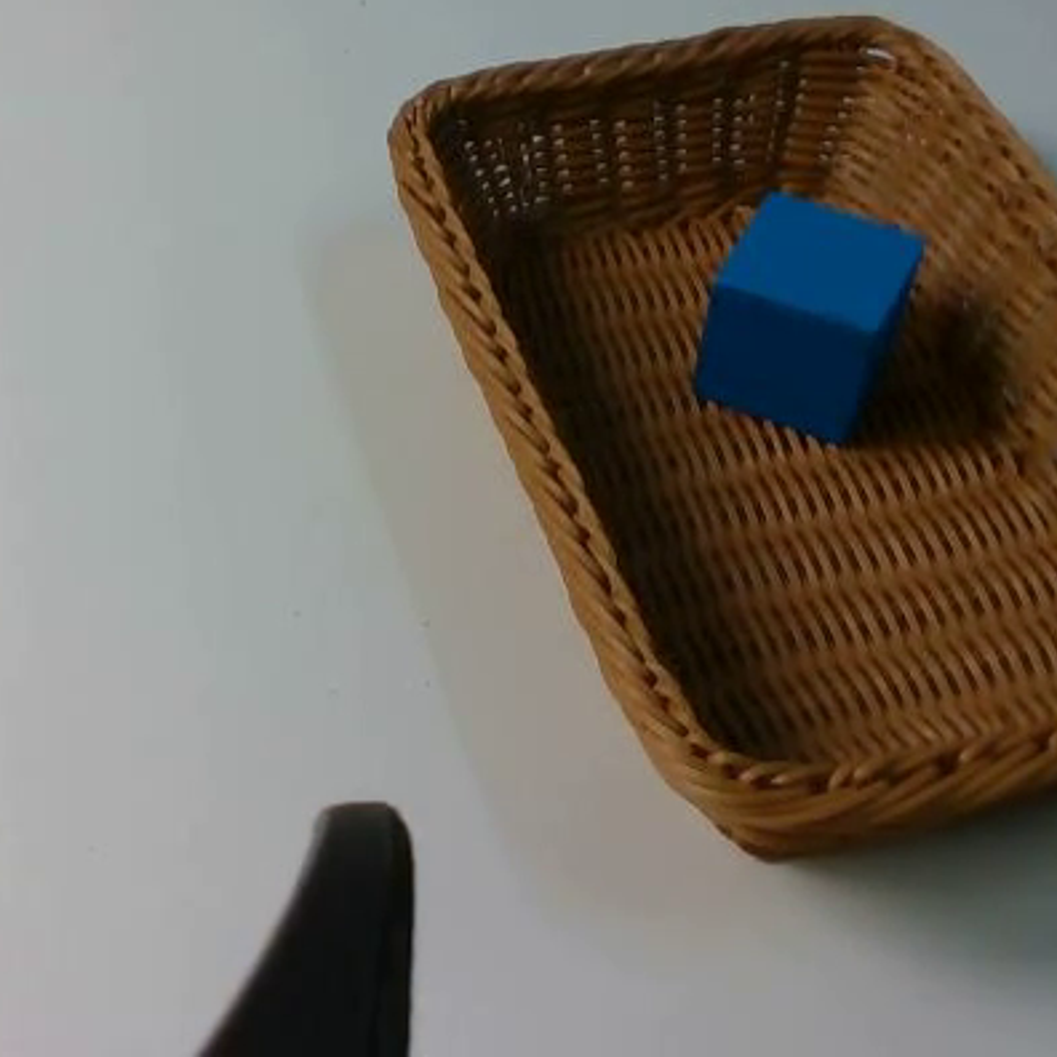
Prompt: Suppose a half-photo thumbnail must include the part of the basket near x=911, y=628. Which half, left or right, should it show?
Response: Right

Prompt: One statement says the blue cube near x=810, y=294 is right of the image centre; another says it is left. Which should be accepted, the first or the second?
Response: The first

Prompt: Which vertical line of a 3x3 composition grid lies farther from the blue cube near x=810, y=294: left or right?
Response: Left

